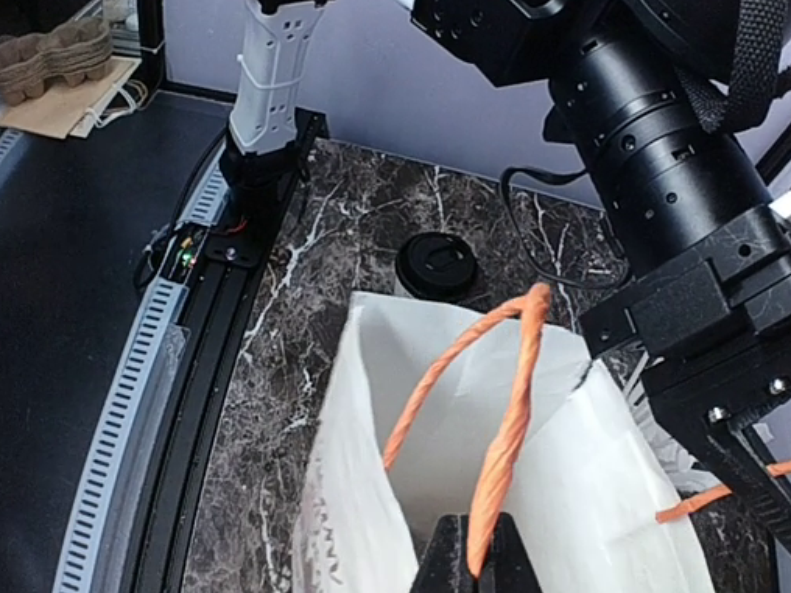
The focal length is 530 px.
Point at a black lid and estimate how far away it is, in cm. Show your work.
Position in the image: (436, 265)
Edge pixels: (396, 259), (478, 273)
Span in the image = √((478 − 396)² + (273 − 259)²) = 83 px
True span ≈ 8.5 cm
Distance from the camera = focal length × true span ÷ span in the image = 530 × 8.5 ÷ 83 = 54.3 cm
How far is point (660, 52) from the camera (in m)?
0.173
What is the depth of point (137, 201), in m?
0.601
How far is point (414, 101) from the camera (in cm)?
76.8
